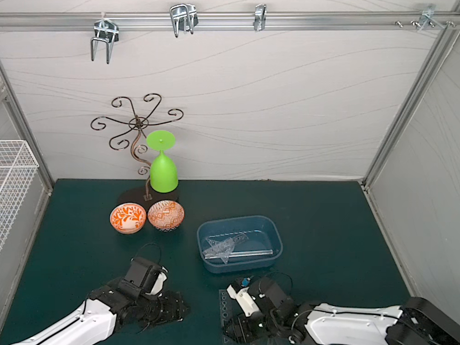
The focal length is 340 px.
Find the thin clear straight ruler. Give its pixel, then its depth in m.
(223, 254), 1.024 m
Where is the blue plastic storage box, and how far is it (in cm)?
(230, 244), 105.2 cm
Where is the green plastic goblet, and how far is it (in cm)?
(163, 175), 94.0 cm
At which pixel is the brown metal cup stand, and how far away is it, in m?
(144, 194), 1.155 m
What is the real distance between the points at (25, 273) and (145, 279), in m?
0.52
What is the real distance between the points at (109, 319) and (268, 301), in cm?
32.4
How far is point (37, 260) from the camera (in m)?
1.07
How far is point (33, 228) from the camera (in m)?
1.16
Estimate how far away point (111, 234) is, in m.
1.06
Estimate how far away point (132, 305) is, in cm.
63.5
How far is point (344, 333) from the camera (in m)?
0.57
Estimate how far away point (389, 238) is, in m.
1.14
